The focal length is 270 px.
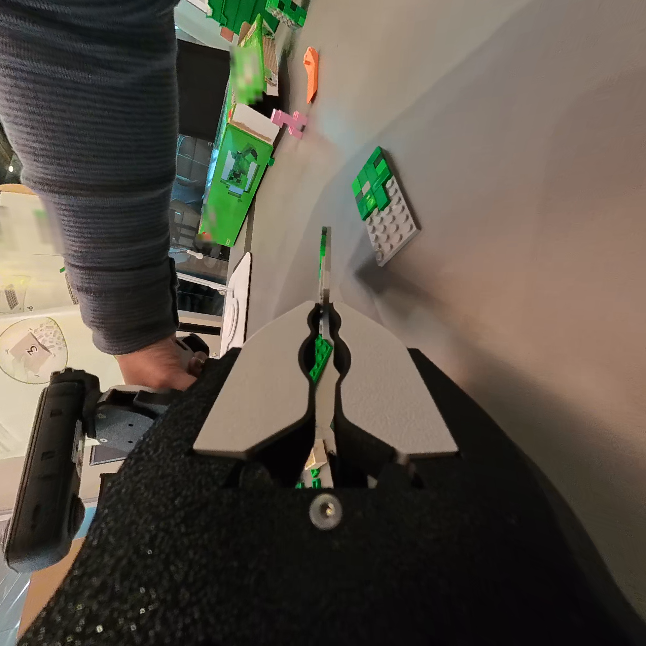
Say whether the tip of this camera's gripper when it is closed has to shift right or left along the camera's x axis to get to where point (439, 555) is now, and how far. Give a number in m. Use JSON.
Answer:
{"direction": "right", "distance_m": 0.019}

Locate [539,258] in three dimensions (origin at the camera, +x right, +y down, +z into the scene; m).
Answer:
(0.079, -0.023, 0.099)

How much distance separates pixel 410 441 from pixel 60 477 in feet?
0.736

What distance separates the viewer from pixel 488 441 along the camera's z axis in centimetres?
6.6

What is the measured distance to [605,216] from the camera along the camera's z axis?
0.085 meters

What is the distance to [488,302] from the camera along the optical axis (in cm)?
11.3

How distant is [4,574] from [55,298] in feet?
13.772

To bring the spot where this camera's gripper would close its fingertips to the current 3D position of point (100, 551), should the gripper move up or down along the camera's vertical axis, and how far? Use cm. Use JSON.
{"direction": "down", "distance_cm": 4.9}

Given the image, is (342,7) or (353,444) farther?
(342,7)

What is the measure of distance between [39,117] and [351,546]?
24.2cm

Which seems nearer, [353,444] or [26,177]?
[353,444]

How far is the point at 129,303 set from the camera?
0.231 m

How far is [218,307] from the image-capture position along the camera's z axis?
401.5 cm

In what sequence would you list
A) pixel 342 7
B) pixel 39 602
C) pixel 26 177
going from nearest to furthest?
pixel 26 177, pixel 342 7, pixel 39 602

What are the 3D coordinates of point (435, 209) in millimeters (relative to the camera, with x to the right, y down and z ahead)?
(60, -60, 143)

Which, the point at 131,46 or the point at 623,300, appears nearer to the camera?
the point at 623,300

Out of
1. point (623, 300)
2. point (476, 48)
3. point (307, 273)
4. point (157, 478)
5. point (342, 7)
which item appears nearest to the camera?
point (157, 478)

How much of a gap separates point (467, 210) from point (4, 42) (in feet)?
0.768

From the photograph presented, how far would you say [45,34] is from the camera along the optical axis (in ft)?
0.436

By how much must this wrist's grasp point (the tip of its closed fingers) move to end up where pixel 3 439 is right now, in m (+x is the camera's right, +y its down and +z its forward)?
(-0.410, 0.159, 0.204)

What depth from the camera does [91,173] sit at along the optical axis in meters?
0.174

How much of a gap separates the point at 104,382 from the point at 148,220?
23.7 centimetres

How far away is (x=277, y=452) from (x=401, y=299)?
0.113 metres

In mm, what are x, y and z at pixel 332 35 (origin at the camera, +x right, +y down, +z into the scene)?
(10, -318, 300)

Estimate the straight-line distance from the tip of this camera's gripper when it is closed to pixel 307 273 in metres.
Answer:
0.130

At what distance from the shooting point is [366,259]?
18.9cm

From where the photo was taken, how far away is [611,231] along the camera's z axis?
0.083 m
